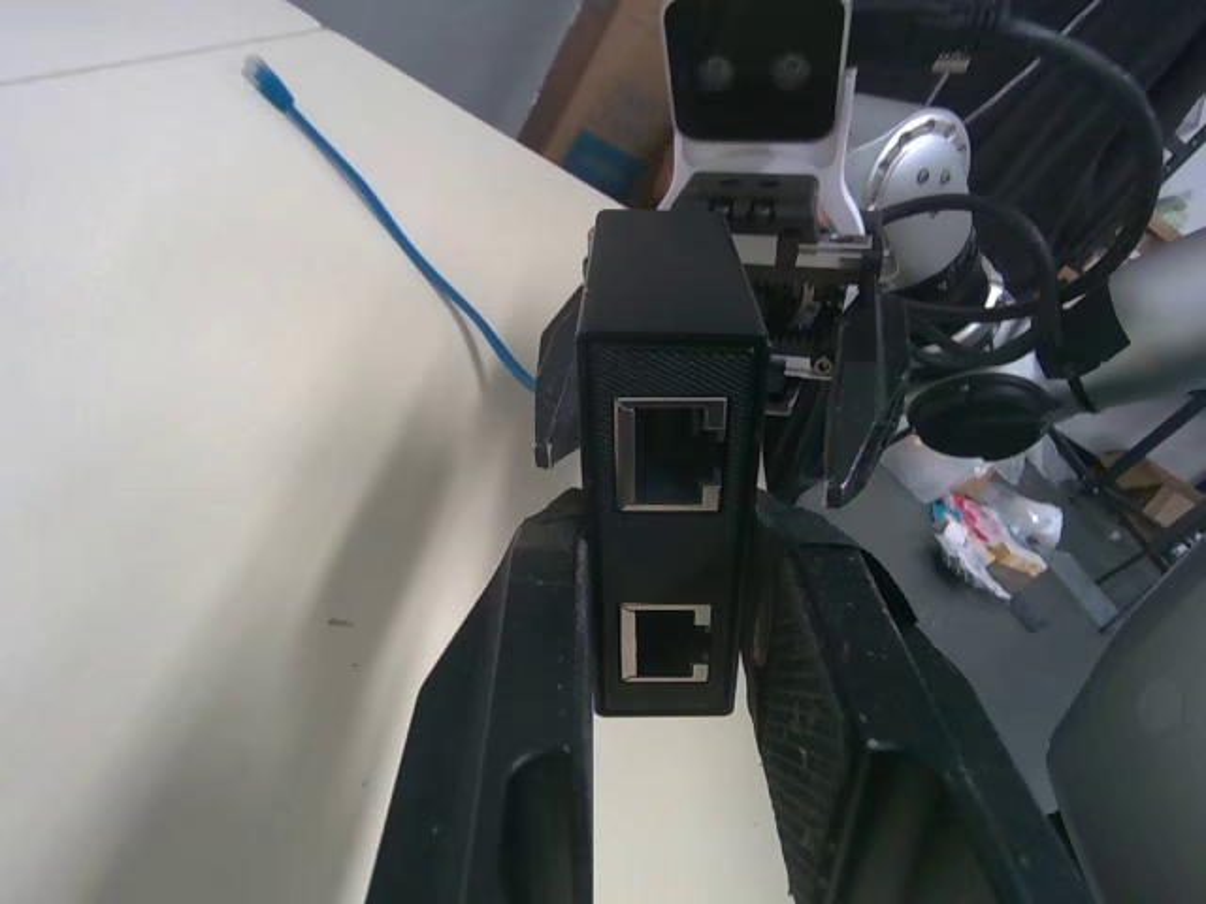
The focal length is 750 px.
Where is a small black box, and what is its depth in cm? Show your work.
Position in the image: (671, 334)
Edges: (583, 463), (756, 460)
Size in the image = √((756 - 583)² + (463 - 460)²) = 173 px
True size ≈ 1.9 cm
Depth = focal length × true size / size in the image = 750 × 1.9 / 173 = 8.2 cm
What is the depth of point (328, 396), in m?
0.291
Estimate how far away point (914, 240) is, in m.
0.303
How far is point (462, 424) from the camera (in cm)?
32.4
